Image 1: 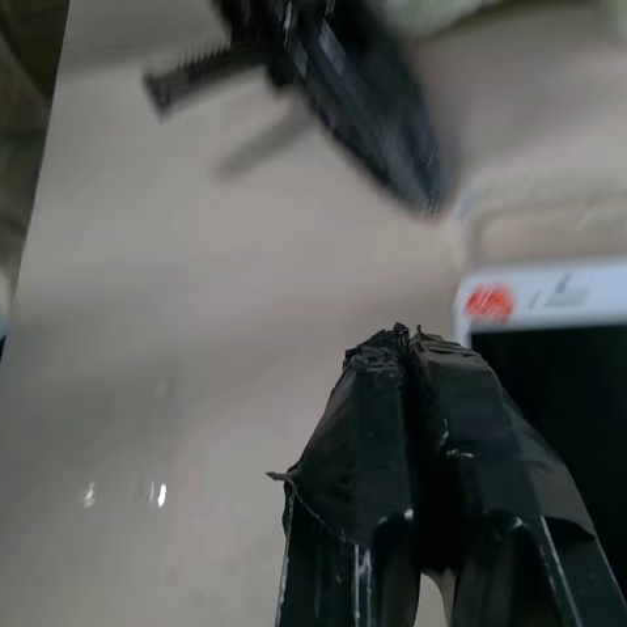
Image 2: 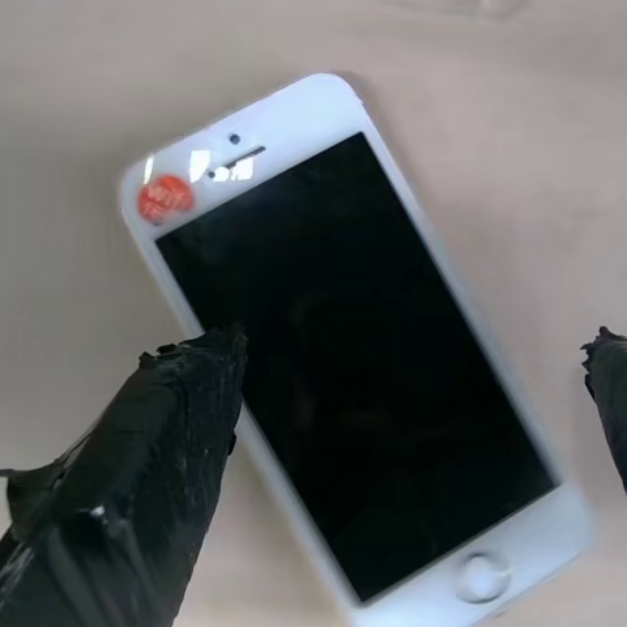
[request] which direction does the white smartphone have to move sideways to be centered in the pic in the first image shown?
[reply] Left.
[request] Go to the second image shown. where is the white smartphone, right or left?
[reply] Right.
